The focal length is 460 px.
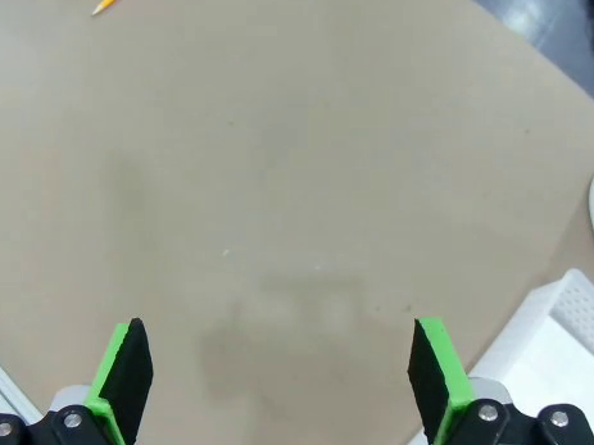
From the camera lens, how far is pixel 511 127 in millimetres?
412

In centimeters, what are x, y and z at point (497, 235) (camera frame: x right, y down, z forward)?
(18.0, 1.3, 39.3)

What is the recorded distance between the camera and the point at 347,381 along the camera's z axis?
14.59 inches

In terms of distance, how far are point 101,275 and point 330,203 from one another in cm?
20.9

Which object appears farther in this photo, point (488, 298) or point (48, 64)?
point (48, 64)

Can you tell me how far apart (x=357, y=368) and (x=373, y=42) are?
0.300 m

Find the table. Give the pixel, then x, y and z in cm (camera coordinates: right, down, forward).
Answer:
(261, 137), at (-3.2, -7.5, 40.6)

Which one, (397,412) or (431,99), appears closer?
(397,412)

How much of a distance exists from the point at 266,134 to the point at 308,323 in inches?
6.62

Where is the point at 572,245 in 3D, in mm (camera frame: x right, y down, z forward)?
(263, 25, 391)

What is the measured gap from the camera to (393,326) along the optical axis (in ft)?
1.242

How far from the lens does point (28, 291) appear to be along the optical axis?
37.9cm

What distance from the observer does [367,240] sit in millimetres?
391

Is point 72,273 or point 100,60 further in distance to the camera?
point 100,60

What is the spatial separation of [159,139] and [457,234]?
278 millimetres

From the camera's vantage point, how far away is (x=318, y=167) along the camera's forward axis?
15.82 inches

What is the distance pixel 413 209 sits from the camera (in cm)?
39.6

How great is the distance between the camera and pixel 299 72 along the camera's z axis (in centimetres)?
41.8
